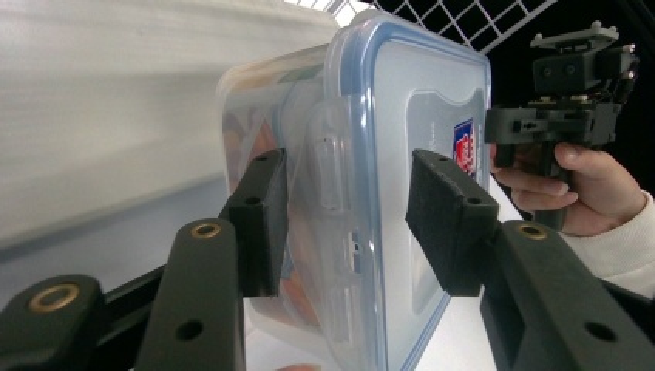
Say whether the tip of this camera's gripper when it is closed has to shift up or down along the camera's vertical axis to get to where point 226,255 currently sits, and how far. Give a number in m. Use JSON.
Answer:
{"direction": "down", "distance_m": 0.018}

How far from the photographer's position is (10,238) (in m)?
0.122

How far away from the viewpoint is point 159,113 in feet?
0.615

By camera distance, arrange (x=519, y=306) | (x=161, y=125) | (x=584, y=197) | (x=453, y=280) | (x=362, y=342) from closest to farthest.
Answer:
1. (x=519, y=306)
2. (x=453, y=280)
3. (x=362, y=342)
4. (x=161, y=125)
5. (x=584, y=197)

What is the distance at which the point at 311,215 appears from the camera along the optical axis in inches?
4.20

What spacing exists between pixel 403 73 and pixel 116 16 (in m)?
0.186

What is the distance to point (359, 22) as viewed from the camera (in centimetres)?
9.9

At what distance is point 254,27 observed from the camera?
0.947 ft

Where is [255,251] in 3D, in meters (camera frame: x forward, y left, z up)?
(0.080, 0.017, -0.016)

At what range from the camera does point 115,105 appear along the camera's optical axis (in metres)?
0.172

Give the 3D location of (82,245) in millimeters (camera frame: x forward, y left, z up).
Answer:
(139, 103, -25)

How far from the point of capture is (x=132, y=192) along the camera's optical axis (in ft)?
0.516

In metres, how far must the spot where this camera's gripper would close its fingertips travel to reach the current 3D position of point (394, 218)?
0.028

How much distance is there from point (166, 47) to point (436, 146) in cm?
17.9

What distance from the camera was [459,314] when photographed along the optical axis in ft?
0.983

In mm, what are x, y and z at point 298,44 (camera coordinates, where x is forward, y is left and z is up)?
(322, 28, 136)

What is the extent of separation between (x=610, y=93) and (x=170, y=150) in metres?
0.327

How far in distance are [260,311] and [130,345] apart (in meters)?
0.081

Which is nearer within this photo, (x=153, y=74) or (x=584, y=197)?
(x=153, y=74)

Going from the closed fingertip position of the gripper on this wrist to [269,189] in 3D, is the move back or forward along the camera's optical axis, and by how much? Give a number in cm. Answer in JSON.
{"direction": "back", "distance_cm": 2.3}

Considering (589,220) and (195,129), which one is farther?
(589,220)

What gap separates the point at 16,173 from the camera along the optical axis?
0.131 meters

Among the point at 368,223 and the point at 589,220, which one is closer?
the point at 368,223

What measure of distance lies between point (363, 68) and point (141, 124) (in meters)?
0.138

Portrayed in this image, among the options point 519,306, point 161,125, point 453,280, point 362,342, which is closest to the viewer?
point 519,306

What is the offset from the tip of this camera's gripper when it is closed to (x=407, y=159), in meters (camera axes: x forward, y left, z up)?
(0.022, -0.026, 0.005)
